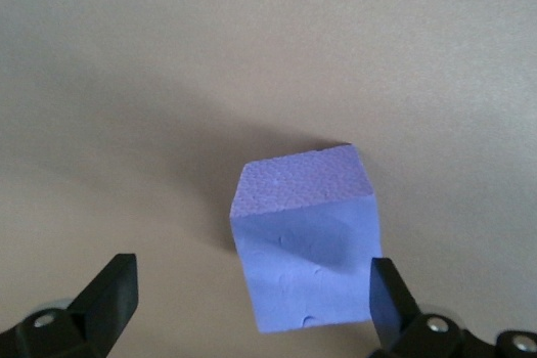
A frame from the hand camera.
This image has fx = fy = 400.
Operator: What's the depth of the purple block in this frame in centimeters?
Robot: Close to 15.6cm.
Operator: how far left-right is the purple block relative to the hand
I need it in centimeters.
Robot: I'd say 2.0cm right.
